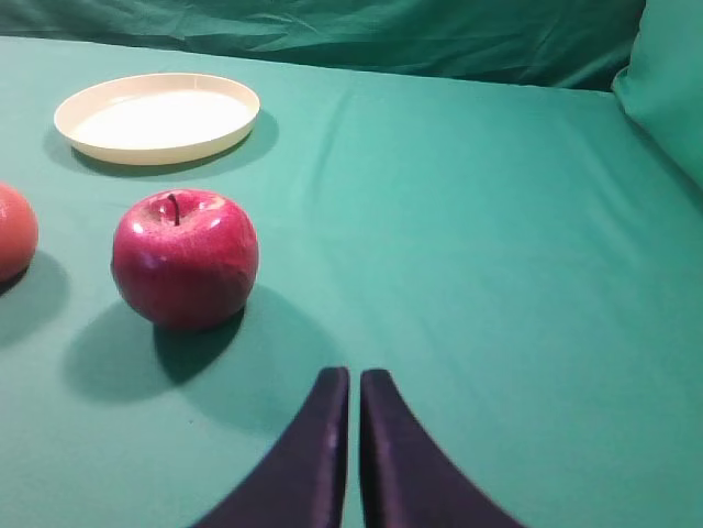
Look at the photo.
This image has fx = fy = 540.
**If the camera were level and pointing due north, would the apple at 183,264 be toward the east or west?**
west

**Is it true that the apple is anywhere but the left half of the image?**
no

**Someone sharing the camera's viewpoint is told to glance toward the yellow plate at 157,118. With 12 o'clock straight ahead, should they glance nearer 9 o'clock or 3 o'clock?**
9 o'clock

